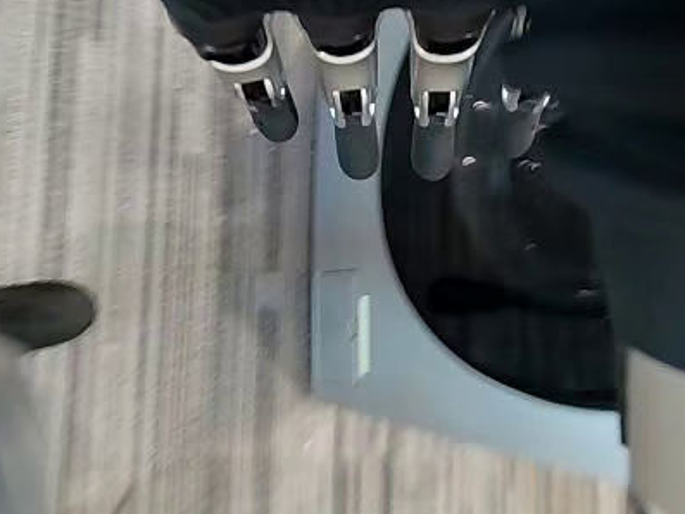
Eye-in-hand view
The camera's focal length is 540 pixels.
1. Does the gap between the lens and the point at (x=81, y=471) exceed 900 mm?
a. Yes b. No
b
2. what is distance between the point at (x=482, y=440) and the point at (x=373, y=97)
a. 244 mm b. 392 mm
b
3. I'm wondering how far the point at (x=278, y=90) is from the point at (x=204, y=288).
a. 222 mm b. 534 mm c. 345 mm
b
